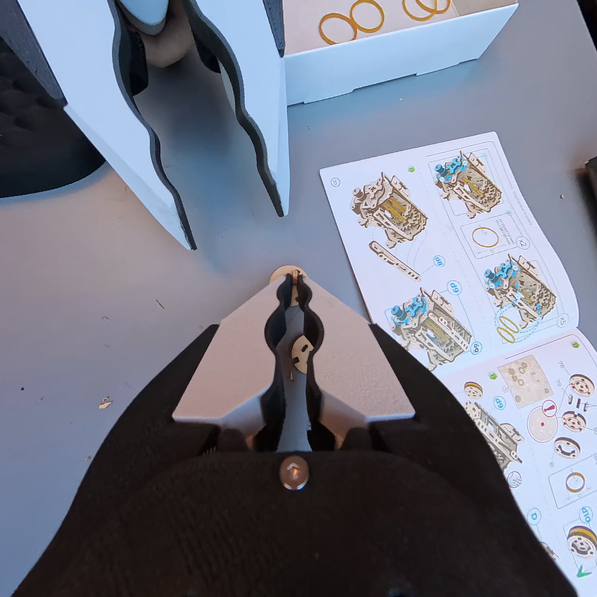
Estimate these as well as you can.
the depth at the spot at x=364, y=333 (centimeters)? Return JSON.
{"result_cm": 9.1}
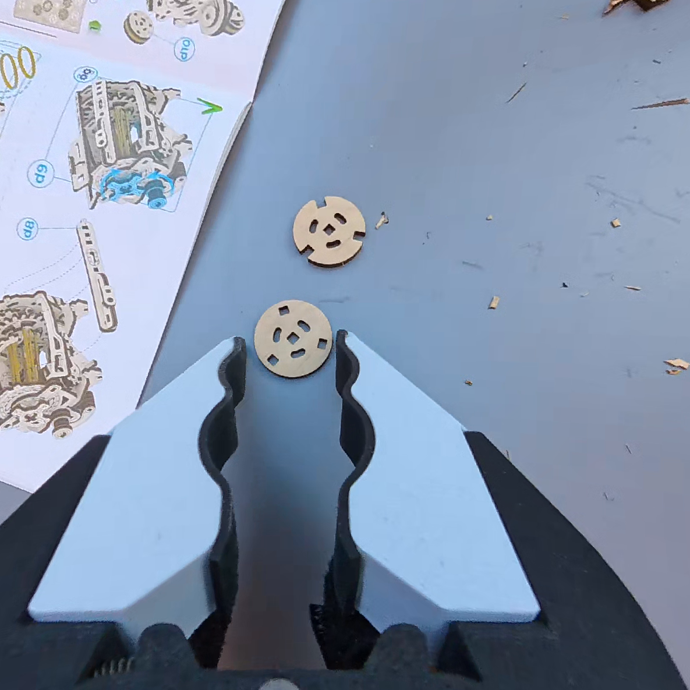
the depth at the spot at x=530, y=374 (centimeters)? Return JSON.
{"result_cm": 15.8}
